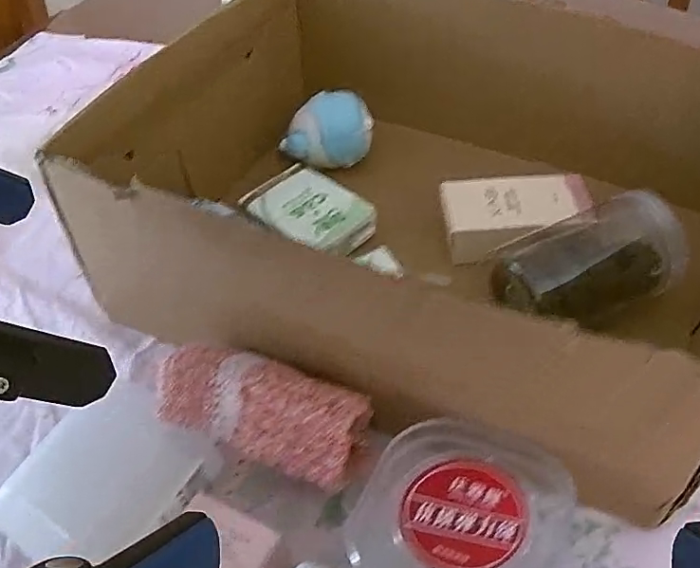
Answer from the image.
Where along the depth axis is the red-lidded tub at (459, 503), counting from the camera in centimeters? 23.3 cm
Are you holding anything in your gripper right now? No, the dark gripper parts visible at the edges don't appear to be holding anything.
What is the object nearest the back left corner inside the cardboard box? It is a rounded light blue and white object that looks like a small toy.
Please tell me whether the surface at (248, 58) or the surface at (658, 203) is farther from the camera. The surface at (248, 58)
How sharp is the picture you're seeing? It is somewhat soft and blurry, so the printed writing is hard to read.
